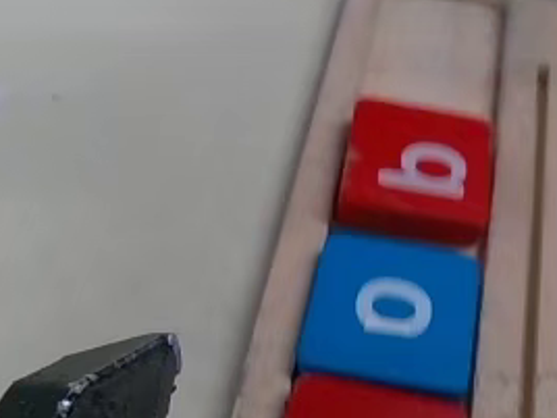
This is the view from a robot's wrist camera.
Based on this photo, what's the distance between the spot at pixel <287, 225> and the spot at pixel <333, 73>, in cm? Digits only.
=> 4.9
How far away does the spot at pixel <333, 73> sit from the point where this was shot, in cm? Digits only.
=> 20.0
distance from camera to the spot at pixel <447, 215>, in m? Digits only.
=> 0.164
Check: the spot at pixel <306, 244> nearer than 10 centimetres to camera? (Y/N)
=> N
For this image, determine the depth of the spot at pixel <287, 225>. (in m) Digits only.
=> 0.169
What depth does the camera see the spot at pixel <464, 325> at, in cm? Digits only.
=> 14.9
